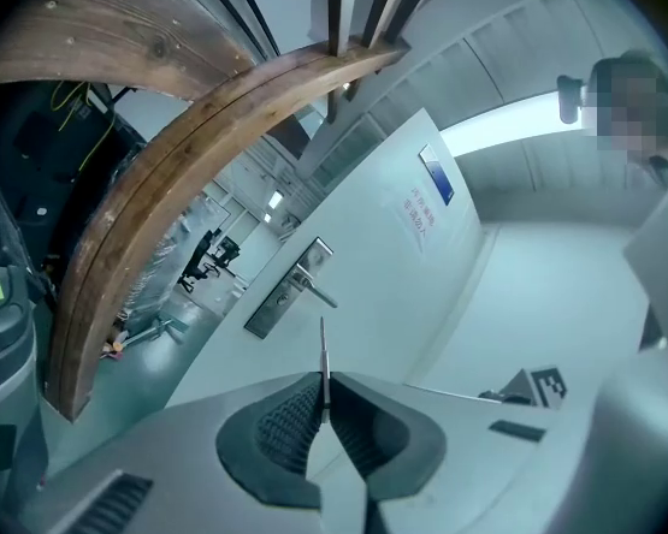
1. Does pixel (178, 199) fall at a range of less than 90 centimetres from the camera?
yes
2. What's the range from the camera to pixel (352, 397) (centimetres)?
7.6
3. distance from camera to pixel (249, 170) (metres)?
3.476
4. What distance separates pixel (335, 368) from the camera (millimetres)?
606
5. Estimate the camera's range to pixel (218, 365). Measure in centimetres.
43.1
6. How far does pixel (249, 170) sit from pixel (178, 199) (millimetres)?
3900
